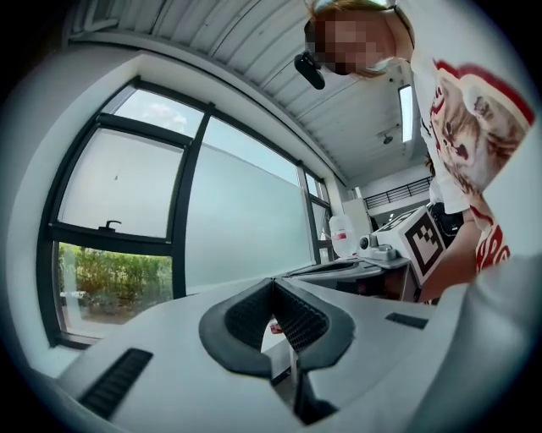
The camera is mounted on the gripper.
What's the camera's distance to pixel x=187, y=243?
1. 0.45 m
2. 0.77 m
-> 2
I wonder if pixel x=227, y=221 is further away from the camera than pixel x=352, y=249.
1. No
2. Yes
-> 1
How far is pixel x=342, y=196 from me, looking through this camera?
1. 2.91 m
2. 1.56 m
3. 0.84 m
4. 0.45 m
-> 1
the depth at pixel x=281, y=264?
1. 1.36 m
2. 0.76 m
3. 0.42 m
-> 1
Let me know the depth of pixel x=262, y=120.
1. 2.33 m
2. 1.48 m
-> 2
